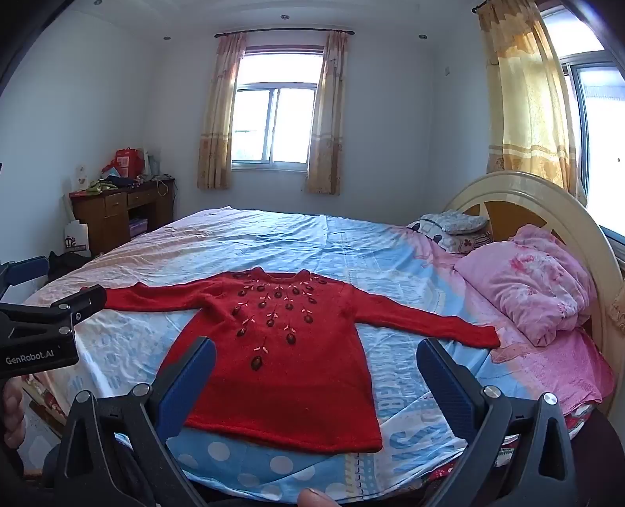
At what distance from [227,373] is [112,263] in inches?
25.09

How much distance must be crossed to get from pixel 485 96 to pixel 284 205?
7.050ft

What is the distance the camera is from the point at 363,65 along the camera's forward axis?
199.5cm

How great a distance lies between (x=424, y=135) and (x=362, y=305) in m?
2.40

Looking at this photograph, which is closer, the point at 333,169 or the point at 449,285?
the point at 449,285

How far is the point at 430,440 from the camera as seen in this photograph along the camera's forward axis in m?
0.25

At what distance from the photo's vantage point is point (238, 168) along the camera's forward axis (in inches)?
93.82

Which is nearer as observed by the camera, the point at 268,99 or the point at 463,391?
the point at 463,391

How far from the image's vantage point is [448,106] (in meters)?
1.74

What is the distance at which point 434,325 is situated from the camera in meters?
0.51

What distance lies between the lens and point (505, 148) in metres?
1.01

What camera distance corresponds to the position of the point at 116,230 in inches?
61.55

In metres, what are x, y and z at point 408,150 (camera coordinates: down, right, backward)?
(-1.103, 0.997, -2.249)

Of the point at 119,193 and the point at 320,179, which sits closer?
the point at 119,193

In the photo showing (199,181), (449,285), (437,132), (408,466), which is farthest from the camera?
(199,181)

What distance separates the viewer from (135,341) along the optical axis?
364mm

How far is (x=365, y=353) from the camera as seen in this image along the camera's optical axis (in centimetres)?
42.1

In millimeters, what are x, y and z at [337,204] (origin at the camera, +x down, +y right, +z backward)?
(-501, 255, -2427)

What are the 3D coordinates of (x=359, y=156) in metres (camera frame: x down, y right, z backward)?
(-0.989, 0.469, -2.289)

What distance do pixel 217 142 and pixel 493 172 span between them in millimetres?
2438

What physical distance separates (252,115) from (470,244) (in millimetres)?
2379

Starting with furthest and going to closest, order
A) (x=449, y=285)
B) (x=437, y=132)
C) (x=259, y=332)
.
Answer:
(x=437, y=132), (x=449, y=285), (x=259, y=332)

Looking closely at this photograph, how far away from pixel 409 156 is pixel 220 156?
196.1cm
